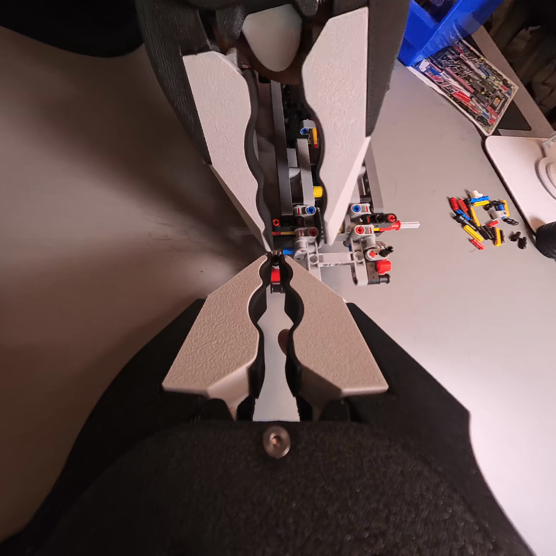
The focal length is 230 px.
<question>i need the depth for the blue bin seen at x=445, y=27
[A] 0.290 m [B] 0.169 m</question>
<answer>[A]</answer>
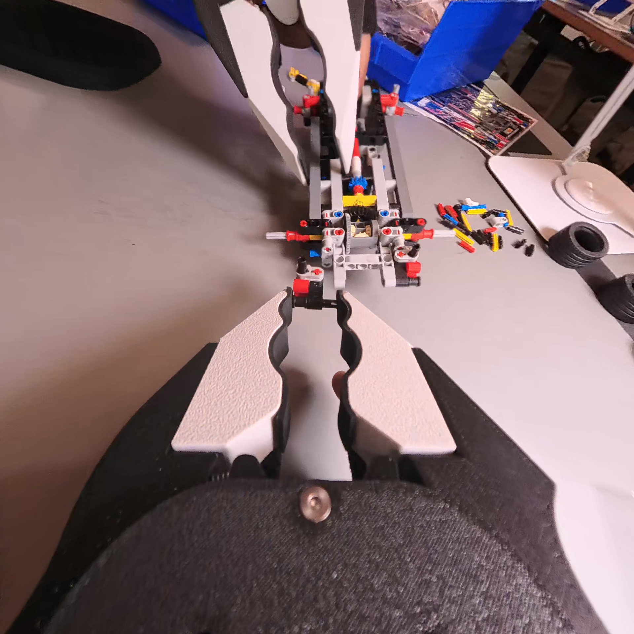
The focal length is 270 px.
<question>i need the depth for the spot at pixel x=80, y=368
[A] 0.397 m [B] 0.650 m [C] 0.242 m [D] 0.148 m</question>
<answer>[D]</answer>
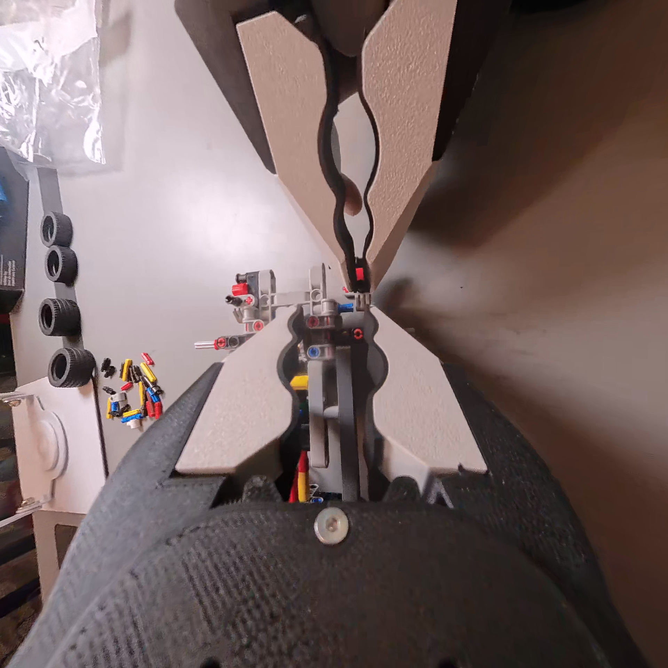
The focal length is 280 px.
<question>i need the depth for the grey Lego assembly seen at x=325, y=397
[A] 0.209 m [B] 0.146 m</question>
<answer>[B]</answer>
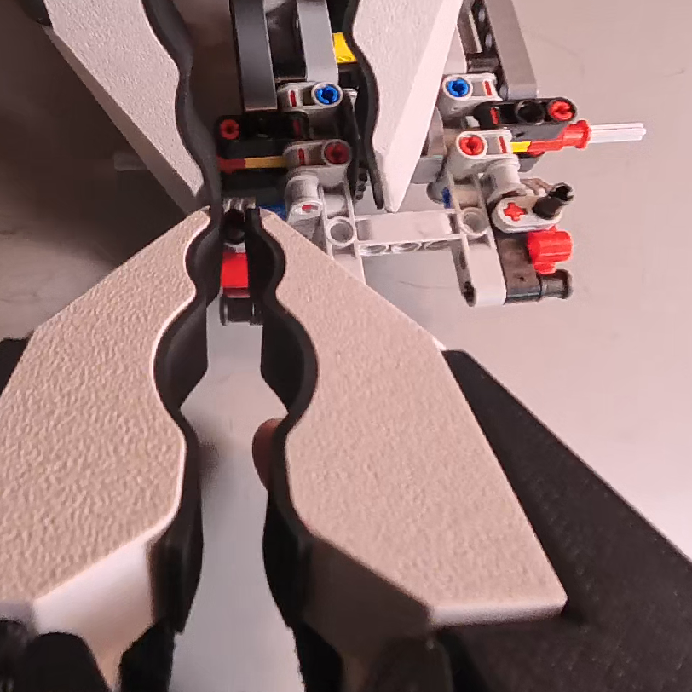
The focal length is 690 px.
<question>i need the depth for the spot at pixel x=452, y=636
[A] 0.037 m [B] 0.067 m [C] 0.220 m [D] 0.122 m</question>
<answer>[B]</answer>
